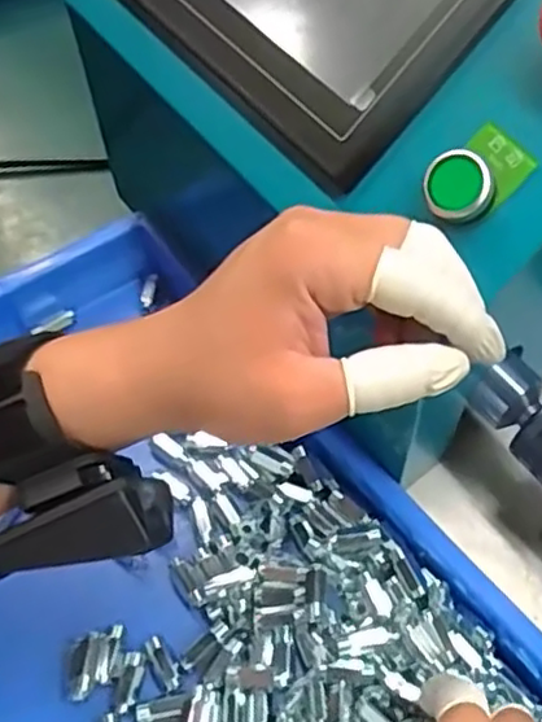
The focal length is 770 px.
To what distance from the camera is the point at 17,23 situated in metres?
0.726

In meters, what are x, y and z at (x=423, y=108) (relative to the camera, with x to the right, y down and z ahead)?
(0.068, -0.110, 0.327)

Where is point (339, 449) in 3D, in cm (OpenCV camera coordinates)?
(4.1, 4.9, 43.1)

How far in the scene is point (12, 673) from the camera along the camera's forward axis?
414mm

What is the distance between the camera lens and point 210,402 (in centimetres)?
28.6

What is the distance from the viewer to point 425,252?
10.92 inches

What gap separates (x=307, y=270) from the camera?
0.873 feet

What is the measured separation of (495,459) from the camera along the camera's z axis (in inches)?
17.61

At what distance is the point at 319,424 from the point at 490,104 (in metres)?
0.156

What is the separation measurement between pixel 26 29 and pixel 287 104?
46.0 cm

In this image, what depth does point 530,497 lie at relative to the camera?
0.432m

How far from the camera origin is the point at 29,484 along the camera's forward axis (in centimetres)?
33.0

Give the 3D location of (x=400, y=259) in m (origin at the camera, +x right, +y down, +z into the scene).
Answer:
(0.047, -0.036, 0.269)

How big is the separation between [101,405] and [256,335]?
0.214 ft

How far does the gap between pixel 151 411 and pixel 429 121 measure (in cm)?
16.9

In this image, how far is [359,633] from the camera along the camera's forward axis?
1.273 ft

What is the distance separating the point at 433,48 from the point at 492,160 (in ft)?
0.191
